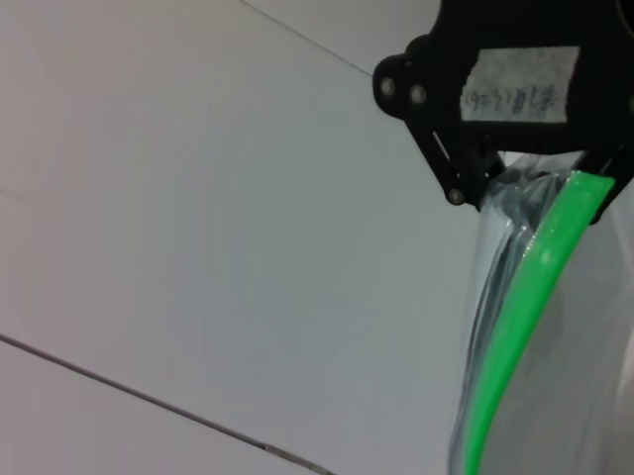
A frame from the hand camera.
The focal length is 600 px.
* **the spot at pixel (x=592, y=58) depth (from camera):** 11.5 centimetres
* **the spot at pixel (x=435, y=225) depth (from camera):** 48.4 centimetres
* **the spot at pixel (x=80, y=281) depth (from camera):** 37.3 centimetres
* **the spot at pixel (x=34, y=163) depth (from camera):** 38.8 centimetres
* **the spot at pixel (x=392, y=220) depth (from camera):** 47.2 centimetres
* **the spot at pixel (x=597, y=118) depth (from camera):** 12.0 centimetres
